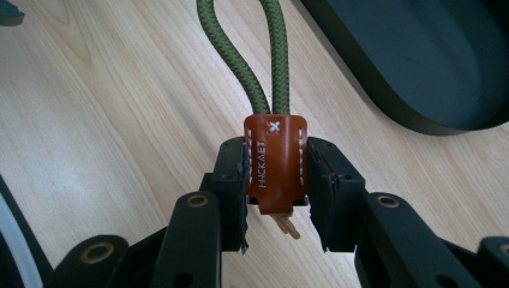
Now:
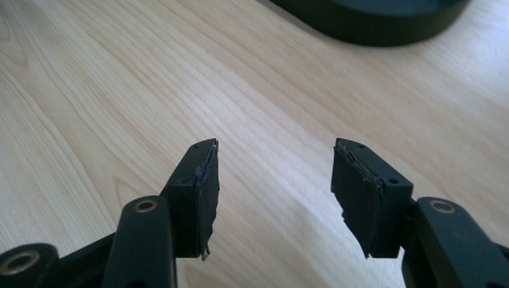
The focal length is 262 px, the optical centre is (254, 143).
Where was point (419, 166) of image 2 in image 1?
hidden
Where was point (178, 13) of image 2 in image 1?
[245, 40]
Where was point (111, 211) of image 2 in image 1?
hidden
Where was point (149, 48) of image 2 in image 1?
[214, 76]
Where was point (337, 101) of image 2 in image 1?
[369, 175]
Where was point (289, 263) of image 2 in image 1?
out of view
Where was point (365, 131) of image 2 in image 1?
hidden
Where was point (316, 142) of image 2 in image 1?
hidden
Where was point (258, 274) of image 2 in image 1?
out of view
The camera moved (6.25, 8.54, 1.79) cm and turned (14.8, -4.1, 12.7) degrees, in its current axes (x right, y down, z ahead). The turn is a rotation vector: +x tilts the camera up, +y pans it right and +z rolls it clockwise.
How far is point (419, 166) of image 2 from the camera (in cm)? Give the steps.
Match in image 1: hidden, so can't triangulate
Depth by eye ≈ 15.8 cm
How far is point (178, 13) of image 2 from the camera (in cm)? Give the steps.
Match in image 1: (245, 40)
Lens distortion: small
Without the rotation = (245, 40) rotated by (-14.8, 4.1, -12.7) degrees = (250, 114)
Parallax in y = 114 - 13 = 101 px
Pixels from centre = 114 - 143 = -29 px
Depth = (focal length * move down - pixels from centre * move ahead) / parallax = (262 * 8.54 - (-29) * 1.79) / 101 = (2237.48 - (-51.91)) / 101 = 2289.39 / 101 = 22.7 cm
